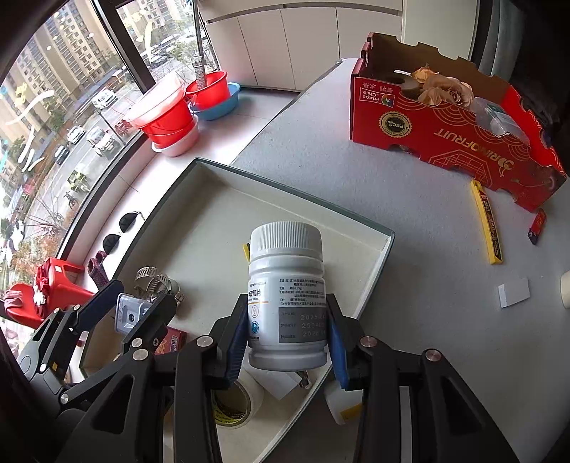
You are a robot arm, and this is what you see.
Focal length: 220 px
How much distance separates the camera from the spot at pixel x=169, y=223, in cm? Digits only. 20.7
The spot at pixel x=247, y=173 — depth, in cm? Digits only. 18.3
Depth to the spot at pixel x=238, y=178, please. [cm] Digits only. 19.5
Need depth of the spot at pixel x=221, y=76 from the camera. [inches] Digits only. 40.4
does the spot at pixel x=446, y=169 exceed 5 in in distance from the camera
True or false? True.
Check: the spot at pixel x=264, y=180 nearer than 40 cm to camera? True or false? True.
